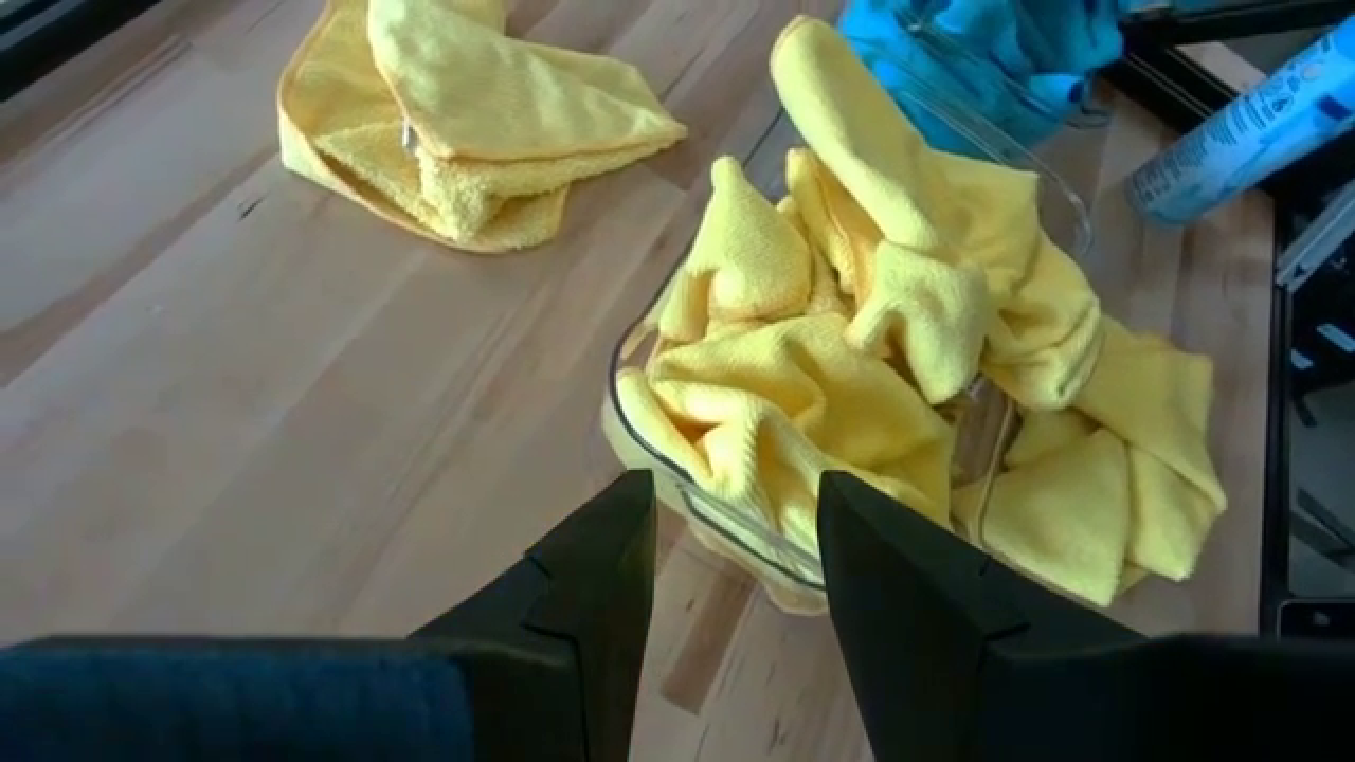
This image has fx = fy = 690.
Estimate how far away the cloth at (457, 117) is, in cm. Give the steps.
True size ≈ 15.7 cm
Opposite edges: (305, 41), (581, 179)
Size in pixels = √((581 − 305)² + (179 − 41)²) = 309 px
Depth = focal length × true size ÷ size in pixels = 690 × 15.7 ÷ 309 = 35.1 cm
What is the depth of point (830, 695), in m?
0.328
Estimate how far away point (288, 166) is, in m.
0.333
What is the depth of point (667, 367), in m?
0.263
